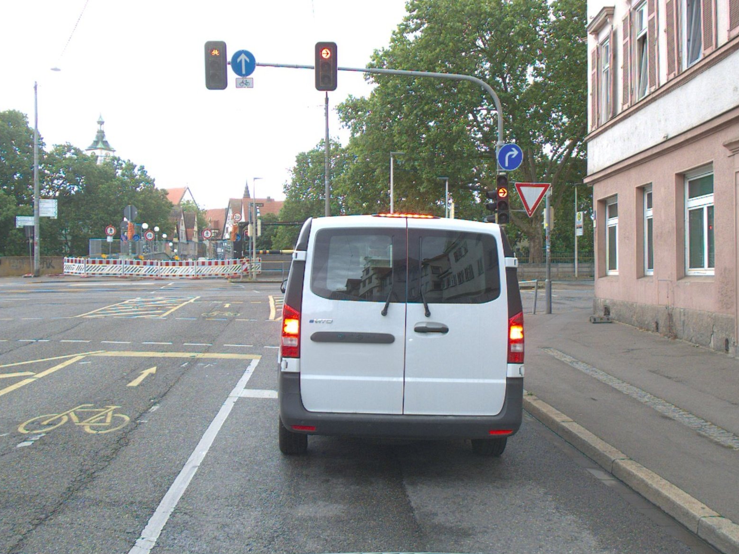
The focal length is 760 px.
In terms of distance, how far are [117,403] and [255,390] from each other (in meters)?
1.64

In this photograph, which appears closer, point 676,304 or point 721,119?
point 721,119

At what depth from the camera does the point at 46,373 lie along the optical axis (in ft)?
32.4

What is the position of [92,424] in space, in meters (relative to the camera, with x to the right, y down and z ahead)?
(-2.61, 1.33, 7.17)

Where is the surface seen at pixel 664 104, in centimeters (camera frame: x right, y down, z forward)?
(566, -317, 1468)

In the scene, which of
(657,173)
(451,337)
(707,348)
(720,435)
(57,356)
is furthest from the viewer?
(657,173)

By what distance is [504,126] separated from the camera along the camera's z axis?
52.4m

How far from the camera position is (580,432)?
6.83m

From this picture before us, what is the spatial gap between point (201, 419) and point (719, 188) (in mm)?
9216

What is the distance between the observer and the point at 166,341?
1357 centimetres

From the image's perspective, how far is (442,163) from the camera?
4267 centimetres

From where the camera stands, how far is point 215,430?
23.1ft

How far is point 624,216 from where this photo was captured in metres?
17.2

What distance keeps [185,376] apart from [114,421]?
275cm

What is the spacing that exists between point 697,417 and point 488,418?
11.3 ft

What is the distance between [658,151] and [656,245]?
179 cm

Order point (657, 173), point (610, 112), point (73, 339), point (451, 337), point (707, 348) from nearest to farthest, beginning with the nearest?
point (451, 337) < point (707, 348) < point (73, 339) < point (657, 173) < point (610, 112)

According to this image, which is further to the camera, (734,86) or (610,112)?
(610,112)

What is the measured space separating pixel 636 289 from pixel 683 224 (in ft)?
8.72

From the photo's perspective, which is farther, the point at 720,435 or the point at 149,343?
the point at 149,343

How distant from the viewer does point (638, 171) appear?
52.9 ft

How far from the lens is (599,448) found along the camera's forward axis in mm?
6305

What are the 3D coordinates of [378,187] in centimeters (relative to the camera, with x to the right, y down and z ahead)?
(53, -501, 4473)
